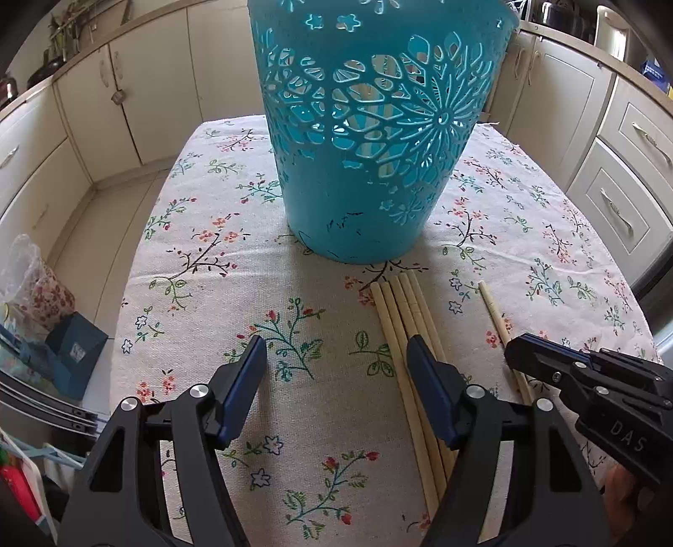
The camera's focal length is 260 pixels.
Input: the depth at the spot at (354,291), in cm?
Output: Around 15.7 cm
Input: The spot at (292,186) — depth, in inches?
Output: Around 5.4 in
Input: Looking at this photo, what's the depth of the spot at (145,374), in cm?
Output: Around 11.2 cm
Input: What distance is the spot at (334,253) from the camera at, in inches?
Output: Around 6.4 in
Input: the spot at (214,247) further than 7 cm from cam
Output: Yes
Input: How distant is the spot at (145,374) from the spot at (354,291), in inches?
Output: Around 5.4 in
